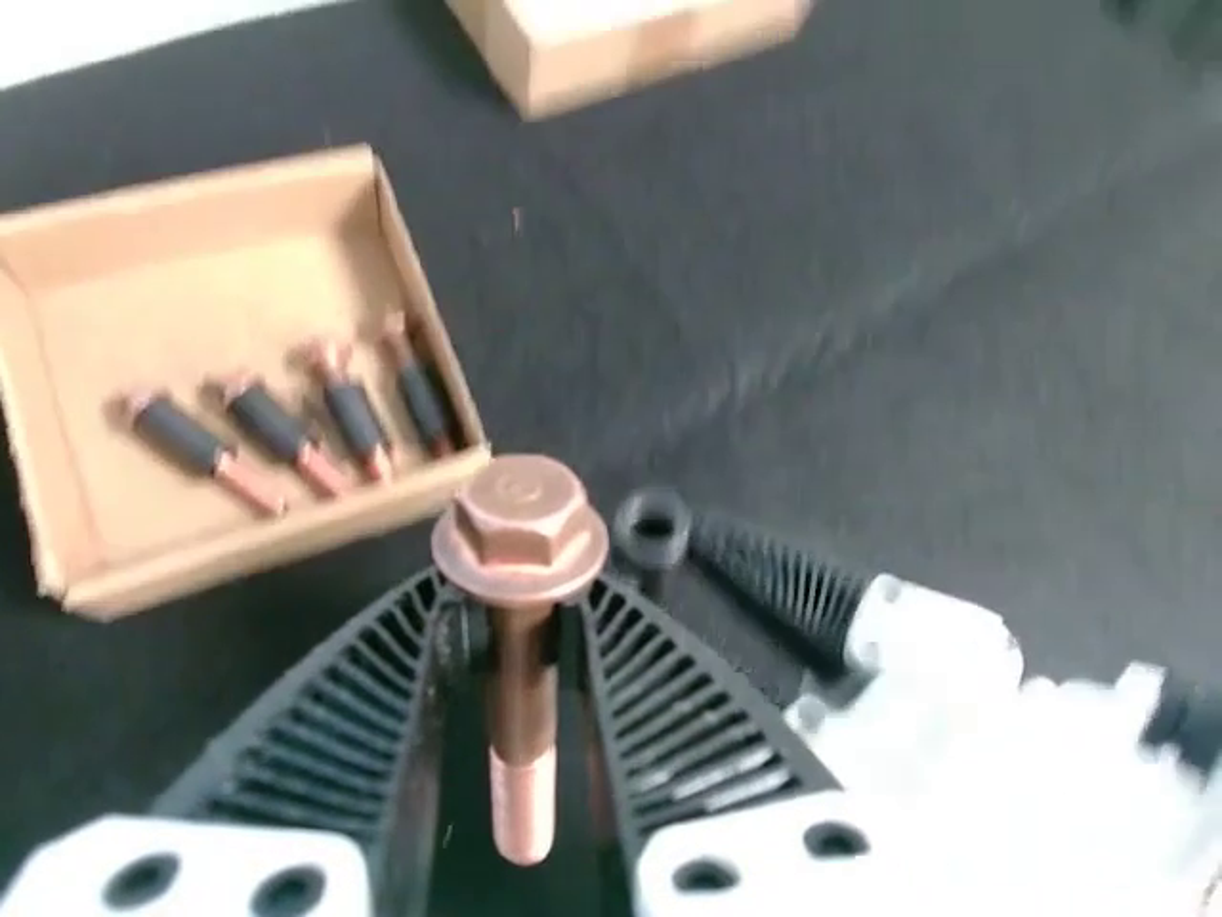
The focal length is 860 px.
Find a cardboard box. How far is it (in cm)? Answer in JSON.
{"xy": [212, 251], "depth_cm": 37.0}
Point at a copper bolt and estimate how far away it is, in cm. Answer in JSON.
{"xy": [512, 660], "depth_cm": 12.4}
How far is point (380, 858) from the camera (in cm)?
7.6
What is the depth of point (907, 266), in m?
0.44
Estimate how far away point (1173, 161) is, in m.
0.50
